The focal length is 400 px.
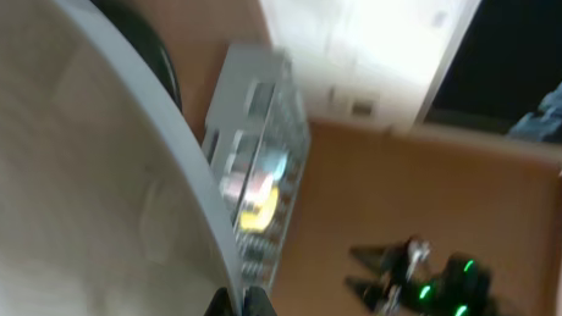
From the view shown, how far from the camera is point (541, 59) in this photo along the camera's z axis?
72.3cm

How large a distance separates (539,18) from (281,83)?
404 millimetres

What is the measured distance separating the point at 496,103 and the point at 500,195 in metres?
0.30

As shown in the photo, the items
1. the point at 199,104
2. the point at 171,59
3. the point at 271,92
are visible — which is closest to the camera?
the point at 171,59

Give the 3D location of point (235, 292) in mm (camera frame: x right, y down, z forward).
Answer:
(-10, 29, 85)

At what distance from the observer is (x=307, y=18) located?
2.666ft

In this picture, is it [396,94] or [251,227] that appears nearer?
[251,227]

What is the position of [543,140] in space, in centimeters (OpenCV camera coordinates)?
(62.3, -4.0, 100.2)

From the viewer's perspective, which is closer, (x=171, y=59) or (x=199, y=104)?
(x=171, y=59)

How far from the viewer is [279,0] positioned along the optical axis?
2.566ft

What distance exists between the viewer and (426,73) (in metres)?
0.87

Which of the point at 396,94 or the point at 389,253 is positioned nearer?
the point at 389,253

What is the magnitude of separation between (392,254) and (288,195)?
41.7 centimetres

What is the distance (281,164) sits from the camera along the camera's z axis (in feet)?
2.64

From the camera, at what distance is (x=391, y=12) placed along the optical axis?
2.396 ft

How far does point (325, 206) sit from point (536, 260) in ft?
1.74

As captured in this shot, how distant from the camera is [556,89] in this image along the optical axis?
31.15 inches

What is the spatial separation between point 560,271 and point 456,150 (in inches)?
14.64

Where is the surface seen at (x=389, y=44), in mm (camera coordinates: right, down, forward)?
(213, -226, 817)

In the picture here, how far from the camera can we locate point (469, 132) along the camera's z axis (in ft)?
3.44

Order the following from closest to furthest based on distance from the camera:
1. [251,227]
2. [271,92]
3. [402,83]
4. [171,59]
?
[171,59] → [271,92] → [251,227] → [402,83]

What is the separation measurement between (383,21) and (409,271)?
0.45 m

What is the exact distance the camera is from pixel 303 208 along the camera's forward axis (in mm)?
1149
